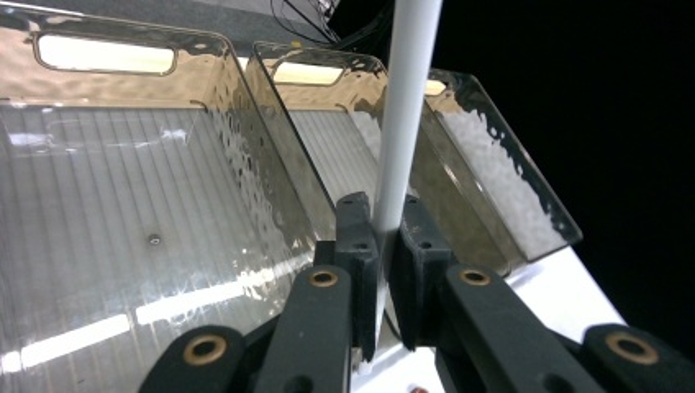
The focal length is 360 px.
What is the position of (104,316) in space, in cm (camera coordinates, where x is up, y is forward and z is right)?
(-7.2, 21.1, -14.5)

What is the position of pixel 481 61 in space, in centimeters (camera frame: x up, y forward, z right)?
(46.1, 120.4, 45.5)

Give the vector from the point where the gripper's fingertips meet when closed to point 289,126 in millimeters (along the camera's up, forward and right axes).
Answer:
(59, 149, -52)

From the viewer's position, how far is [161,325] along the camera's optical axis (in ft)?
0.734

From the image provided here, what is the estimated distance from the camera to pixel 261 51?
309 mm

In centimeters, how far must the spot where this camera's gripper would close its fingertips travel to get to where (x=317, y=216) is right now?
13.5

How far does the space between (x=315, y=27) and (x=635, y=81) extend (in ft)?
4.199

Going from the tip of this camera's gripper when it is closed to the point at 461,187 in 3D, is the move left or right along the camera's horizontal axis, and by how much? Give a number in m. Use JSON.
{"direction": "right", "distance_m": 0.104}

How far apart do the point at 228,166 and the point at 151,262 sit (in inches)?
4.08

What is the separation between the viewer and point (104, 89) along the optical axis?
27.7 cm

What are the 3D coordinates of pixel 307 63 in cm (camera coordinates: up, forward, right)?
(13.3, 35.2, -4.0)

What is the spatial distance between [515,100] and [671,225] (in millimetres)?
538

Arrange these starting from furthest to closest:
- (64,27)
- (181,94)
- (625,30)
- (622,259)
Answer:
1. (622,259)
2. (625,30)
3. (181,94)
4. (64,27)

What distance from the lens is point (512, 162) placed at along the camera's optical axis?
1.572 ft

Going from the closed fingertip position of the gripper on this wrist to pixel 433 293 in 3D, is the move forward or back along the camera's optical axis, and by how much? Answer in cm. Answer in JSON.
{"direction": "back", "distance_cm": 3.6}

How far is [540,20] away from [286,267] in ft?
3.751

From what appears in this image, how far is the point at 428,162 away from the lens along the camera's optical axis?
0.384 metres

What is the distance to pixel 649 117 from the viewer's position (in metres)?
0.910

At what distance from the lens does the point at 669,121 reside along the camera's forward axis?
88.8cm

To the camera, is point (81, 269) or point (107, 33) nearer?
point (81, 269)

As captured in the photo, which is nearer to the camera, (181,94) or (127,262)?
(127,262)

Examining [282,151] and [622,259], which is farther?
[622,259]

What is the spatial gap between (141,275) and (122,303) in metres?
0.020

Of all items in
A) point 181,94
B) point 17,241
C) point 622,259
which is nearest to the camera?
point 17,241

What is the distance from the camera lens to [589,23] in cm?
95.8

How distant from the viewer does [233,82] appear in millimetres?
288

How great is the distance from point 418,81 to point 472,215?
293 mm
